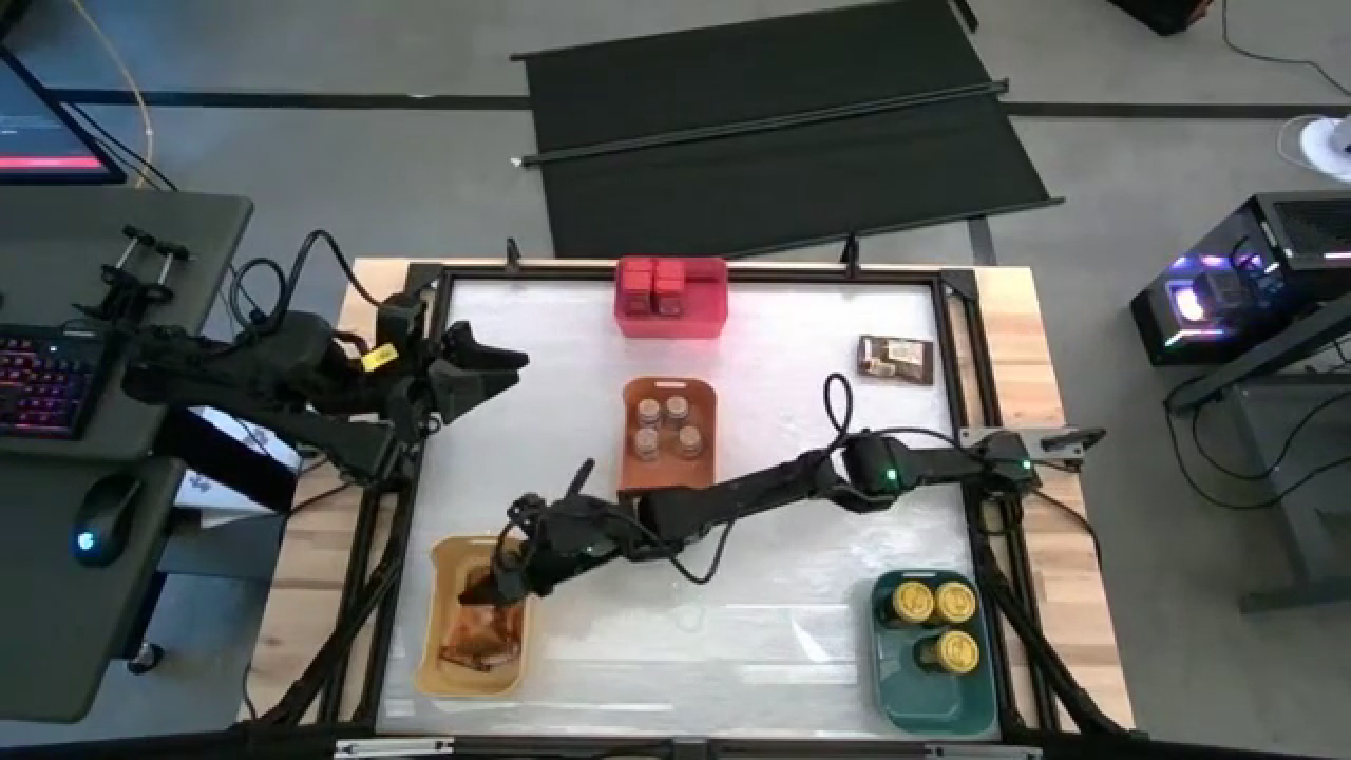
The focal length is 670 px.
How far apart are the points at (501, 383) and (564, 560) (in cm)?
24.9
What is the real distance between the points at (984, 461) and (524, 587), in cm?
60.2
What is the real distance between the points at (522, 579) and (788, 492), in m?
0.300
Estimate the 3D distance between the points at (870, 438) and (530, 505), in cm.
40.1
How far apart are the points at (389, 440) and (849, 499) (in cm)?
61.8
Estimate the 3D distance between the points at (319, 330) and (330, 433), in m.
0.352
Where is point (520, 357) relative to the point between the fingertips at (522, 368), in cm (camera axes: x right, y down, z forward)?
-0.6, -1.1, 1.6
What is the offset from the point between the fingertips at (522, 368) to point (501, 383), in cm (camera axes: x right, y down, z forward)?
-1.5, 1.4, -2.2
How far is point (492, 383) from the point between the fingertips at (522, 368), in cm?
3.6
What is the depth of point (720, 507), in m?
0.752
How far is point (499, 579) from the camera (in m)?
0.709
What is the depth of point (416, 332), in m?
0.644
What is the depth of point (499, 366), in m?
0.677
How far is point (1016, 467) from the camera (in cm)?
89.8
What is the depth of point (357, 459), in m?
0.895
